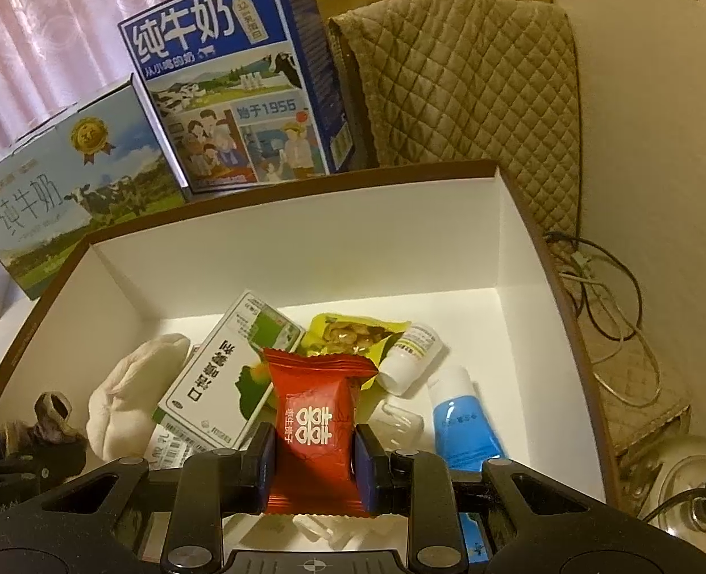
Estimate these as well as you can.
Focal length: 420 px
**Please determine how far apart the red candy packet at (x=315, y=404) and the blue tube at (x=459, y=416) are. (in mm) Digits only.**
135

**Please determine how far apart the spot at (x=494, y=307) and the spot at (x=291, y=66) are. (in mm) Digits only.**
323

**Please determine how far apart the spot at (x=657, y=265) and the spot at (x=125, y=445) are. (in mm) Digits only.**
788

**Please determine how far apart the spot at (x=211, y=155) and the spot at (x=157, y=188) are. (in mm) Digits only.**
84

